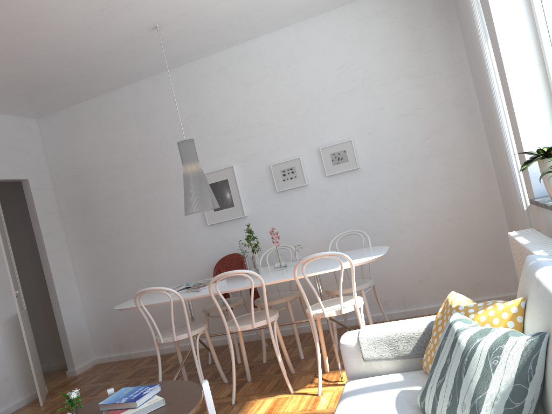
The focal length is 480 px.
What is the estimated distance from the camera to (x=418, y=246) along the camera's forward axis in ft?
14.2

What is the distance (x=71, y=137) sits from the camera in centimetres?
538

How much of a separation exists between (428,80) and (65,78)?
10.9 feet

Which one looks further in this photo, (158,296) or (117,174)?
(117,174)

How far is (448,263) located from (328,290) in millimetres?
1211

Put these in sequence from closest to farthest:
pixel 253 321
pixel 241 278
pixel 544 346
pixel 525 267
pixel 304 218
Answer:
1. pixel 544 346
2. pixel 525 267
3. pixel 253 321
4. pixel 241 278
5. pixel 304 218

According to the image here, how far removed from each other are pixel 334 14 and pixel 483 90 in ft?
5.33

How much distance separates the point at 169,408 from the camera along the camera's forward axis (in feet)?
5.35

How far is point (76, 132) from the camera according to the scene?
17.5 feet

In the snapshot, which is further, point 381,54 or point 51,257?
point 51,257

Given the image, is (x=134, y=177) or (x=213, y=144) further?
(x=134, y=177)

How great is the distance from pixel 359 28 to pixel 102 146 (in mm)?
2980

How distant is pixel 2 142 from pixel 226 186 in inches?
94.6

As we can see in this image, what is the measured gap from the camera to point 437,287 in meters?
4.30

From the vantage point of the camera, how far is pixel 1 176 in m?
4.88

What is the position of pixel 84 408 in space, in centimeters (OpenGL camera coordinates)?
(-74, -75, -184)

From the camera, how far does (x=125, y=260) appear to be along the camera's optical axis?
5293mm

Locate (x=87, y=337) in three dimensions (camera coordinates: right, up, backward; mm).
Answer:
(-2164, -1400, -5491)

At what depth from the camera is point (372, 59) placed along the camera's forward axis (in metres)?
4.31

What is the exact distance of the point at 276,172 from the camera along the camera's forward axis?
4630 mm

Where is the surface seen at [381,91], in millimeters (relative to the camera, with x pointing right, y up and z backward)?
(950, 1118, -4308)

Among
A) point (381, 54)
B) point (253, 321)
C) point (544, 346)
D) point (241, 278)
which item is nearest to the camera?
point (544, 346)

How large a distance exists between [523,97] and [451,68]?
1.24 meters
